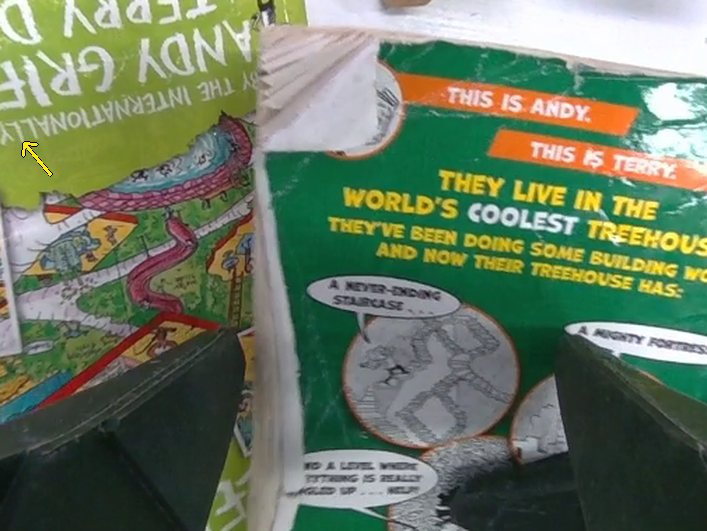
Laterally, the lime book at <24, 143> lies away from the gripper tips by 83 mm to the left.
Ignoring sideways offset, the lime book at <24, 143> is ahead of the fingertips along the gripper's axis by 26 mm.
